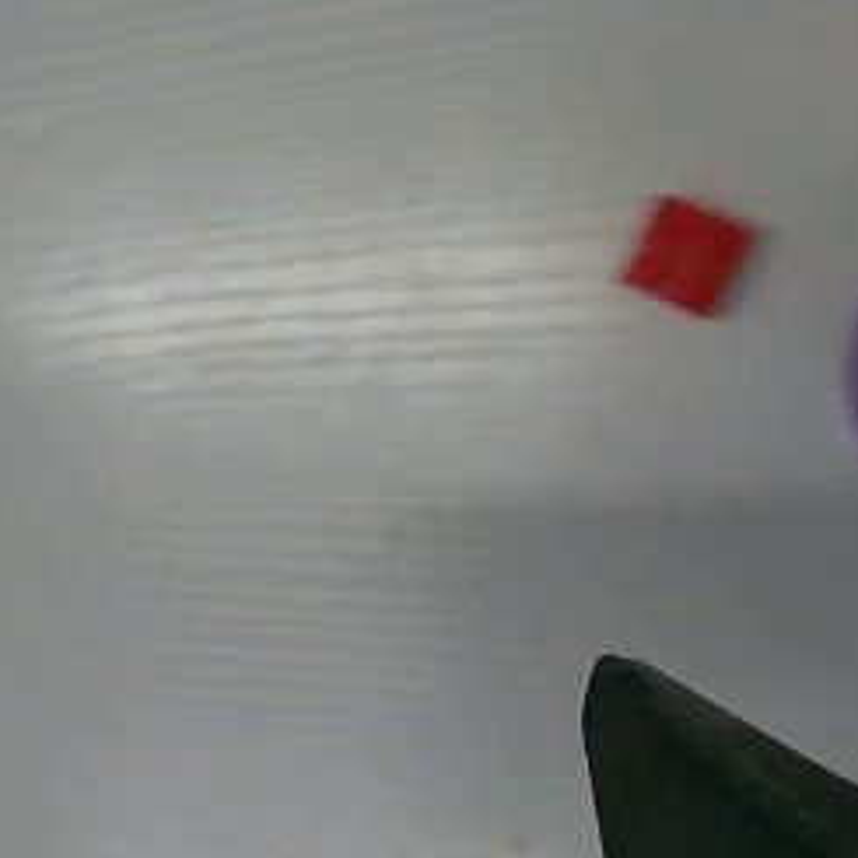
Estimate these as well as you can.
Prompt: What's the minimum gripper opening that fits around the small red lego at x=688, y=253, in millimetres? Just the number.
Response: 17

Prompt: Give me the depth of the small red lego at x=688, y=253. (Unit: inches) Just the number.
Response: 8.8

